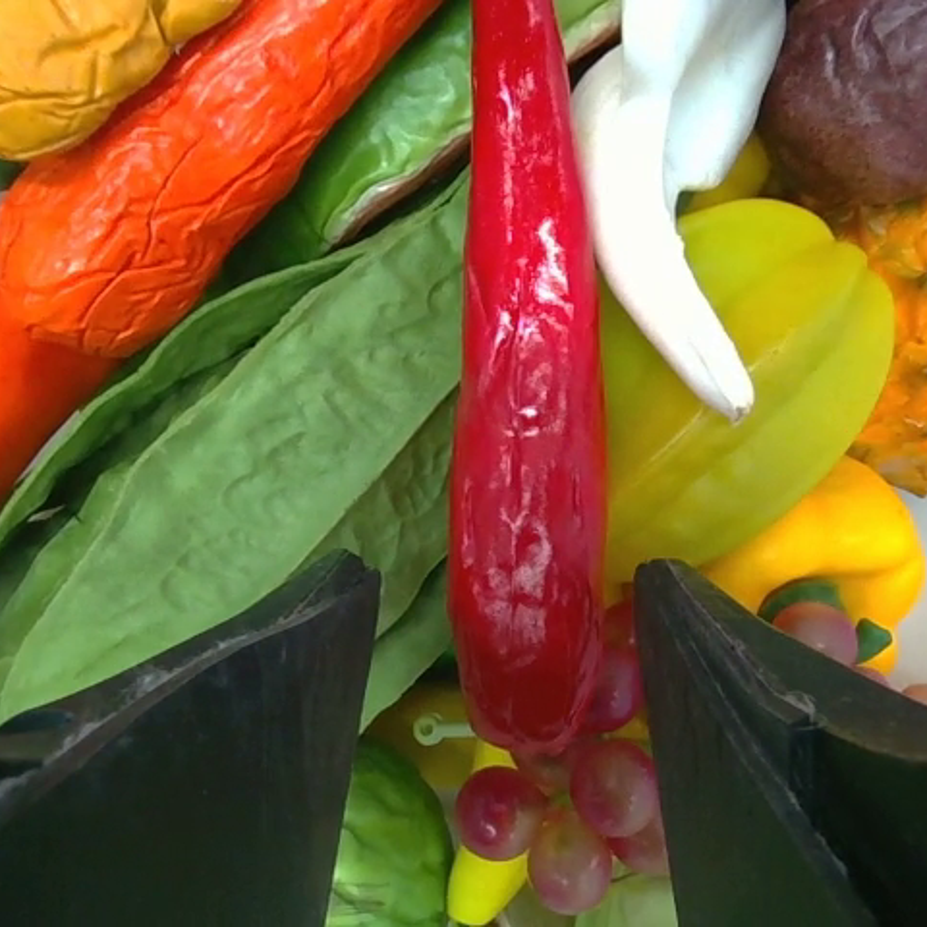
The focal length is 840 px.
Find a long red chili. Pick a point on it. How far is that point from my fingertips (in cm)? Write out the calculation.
Where the fingertips would meet: at (503, 562), depth ≈ 14.9 cm
Long red chili: at (526, 493), depth ≈ 14.5 cm
Forward = object depth - fingertip depth = 14.5 - 14.9 = -0.4 cm
Right of the fingertips ≈ 0.4 cm
Down from the fingertips ≈ -1.2 cm
Straight-line distance = sqrt(forward^2 + right^2 + down^2) = sqrt((-0.4)^2 + 0.4^2 + (-1.2)^2) = 1.3 cm
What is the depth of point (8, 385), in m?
0.159
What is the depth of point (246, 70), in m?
0.139
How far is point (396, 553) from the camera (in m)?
0.175
